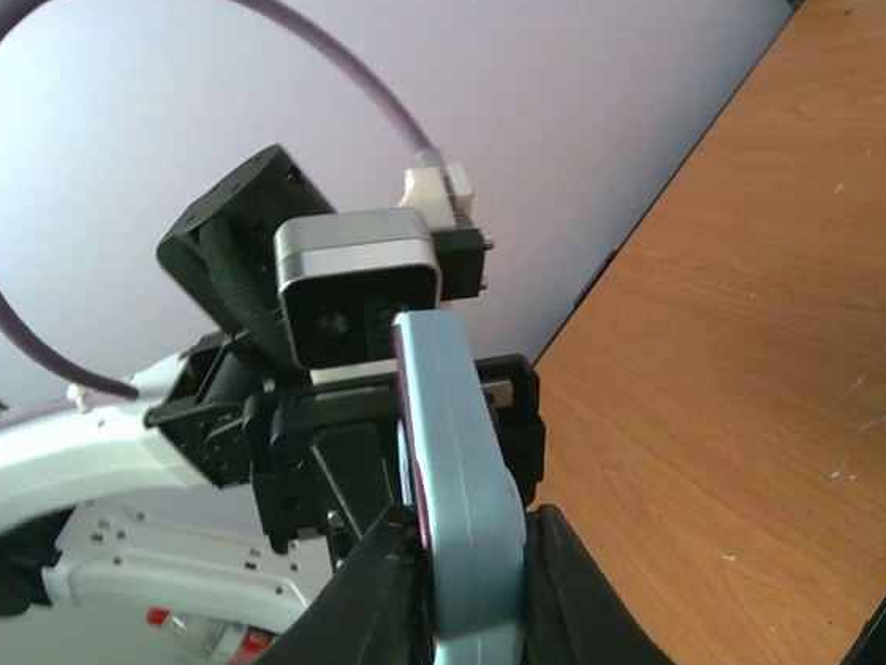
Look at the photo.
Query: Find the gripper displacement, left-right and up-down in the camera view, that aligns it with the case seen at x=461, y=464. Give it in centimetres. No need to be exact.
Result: 0 to the left and 2 up
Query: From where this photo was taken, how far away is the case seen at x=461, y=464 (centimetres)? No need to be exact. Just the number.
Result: 8
